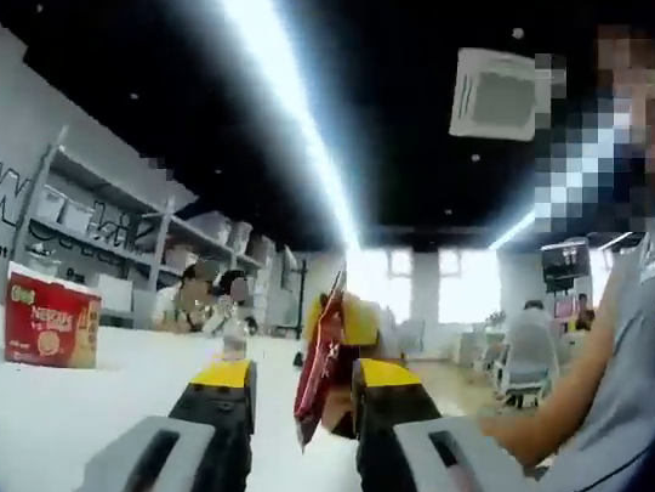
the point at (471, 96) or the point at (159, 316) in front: The point at (159, 316)
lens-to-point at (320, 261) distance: 5.4 m
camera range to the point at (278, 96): 2.0 m
